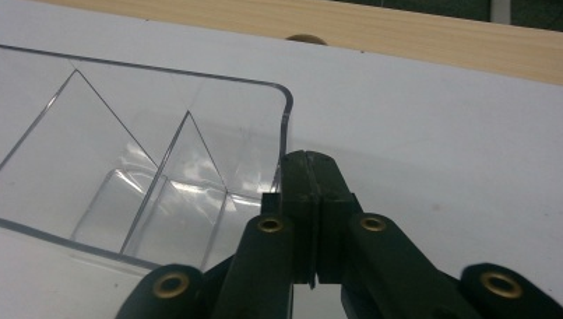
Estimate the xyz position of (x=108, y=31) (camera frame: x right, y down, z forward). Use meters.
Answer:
(-0.164, -0.121, 0.283)

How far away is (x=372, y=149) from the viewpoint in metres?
0.20

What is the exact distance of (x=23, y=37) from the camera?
28.6 cm

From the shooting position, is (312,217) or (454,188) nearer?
(312,217)

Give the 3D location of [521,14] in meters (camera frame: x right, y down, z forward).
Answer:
(0.929, -0.559, 1.178)

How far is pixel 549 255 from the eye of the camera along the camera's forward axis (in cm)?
16.4

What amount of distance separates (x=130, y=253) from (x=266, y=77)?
6.17 inches

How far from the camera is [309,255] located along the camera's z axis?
3.13 inches

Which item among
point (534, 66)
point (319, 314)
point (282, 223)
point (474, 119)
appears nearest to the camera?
point (282, 223)

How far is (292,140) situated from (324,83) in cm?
5.8

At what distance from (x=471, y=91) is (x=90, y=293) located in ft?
0.92

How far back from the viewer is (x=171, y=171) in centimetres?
20.3

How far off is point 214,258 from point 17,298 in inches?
4.34

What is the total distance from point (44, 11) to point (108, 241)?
0.905 ft

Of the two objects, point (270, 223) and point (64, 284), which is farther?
point (64, 284)

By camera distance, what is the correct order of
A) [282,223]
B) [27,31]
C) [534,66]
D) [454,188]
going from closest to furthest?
[282,223], [454,188], [534,66], [27,31]

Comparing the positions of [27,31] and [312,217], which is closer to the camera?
[312,217]

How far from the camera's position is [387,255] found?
0.06m

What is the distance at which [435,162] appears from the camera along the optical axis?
195 millimetres

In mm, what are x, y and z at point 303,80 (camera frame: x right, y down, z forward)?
(17, -62, 237)

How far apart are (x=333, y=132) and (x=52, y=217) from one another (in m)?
0.19

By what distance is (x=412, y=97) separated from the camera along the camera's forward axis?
0.22 meters

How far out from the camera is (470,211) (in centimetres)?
17.8
